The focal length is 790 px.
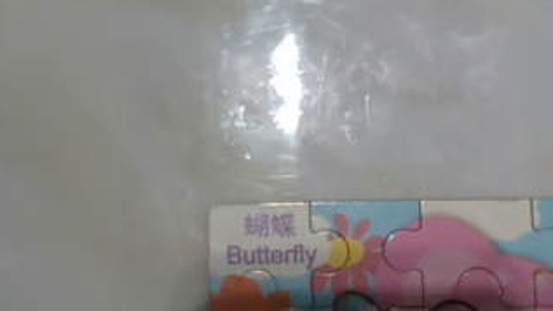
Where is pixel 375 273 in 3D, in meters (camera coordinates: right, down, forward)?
(0.028, 0.033, 0.224)

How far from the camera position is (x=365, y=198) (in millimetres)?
227

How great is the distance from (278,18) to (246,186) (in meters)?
0.05

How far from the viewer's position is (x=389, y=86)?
229 mm

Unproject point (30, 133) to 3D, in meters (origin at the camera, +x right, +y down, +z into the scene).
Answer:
(-0.071, -0.006, 0.227)

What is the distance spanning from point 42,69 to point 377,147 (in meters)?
0.10

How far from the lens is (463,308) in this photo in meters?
0.22

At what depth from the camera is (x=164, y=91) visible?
22.8cm

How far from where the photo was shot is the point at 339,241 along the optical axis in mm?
225

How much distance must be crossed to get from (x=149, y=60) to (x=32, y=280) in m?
0.07

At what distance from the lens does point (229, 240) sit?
0.22 m

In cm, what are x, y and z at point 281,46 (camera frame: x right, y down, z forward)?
(0.1, -3.2, 22.9)

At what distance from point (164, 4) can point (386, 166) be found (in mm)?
80

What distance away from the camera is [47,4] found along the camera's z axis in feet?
0.75

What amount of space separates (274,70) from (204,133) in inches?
1.07

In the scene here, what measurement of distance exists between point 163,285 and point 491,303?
0.09 m

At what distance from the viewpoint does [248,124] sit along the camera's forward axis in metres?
0.23

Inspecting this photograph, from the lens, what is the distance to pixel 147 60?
8.99 inches
